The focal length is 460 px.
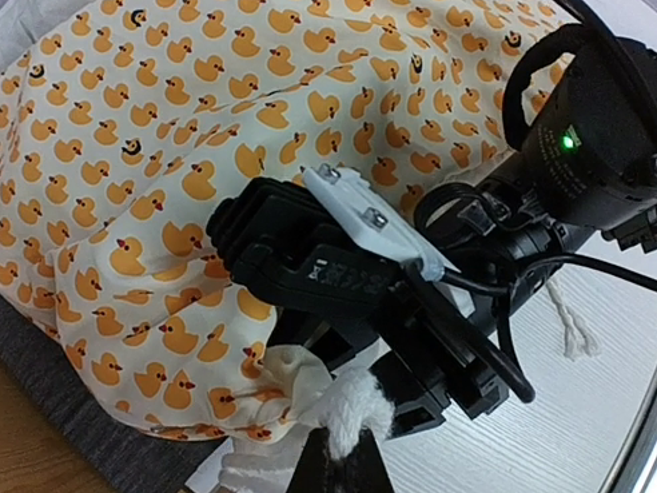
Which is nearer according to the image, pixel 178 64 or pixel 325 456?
pixel 325 456

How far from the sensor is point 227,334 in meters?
0.172

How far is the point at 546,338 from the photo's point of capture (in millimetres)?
375

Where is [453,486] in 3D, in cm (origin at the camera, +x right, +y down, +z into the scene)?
(10.2, 20.3, 33.6)

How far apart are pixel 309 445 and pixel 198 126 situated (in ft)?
0.590

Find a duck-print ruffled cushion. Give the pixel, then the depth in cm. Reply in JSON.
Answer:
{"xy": [196, 100], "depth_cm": 23.0}

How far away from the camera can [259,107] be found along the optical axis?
20.1cm

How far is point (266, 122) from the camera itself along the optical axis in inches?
7.84

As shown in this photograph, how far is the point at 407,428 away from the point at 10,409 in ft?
0.782

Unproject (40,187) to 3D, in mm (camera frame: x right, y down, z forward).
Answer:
(-164, -31, 222)

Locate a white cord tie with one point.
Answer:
(349,413)

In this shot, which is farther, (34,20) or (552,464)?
(552,464)

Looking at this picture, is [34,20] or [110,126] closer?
[110,126]

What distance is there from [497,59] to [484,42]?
14 mm

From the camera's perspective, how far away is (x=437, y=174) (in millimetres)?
236

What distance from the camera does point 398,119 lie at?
0.230 m

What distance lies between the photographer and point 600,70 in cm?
11.7

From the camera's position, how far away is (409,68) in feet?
0.737

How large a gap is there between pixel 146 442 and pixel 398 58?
0.911ft
